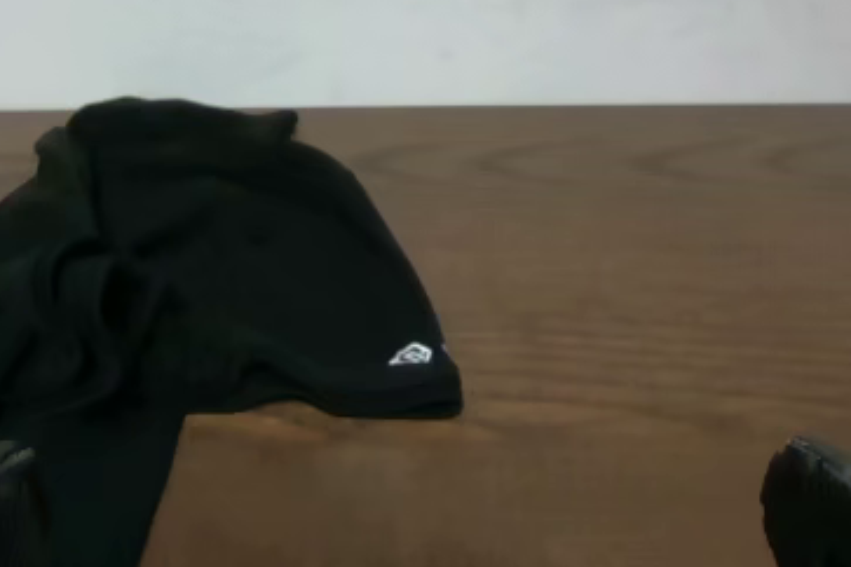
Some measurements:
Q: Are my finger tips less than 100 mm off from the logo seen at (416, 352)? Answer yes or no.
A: no
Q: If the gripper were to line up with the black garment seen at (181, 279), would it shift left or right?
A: left
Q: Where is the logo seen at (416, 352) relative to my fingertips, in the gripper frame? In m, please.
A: 0.004 to the right, 0.140 down, 0.216 forward
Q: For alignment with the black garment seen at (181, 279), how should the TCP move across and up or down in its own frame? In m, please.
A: 0.116 to the left, 0.129 down
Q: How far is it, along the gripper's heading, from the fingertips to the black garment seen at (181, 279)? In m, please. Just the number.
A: 0.262
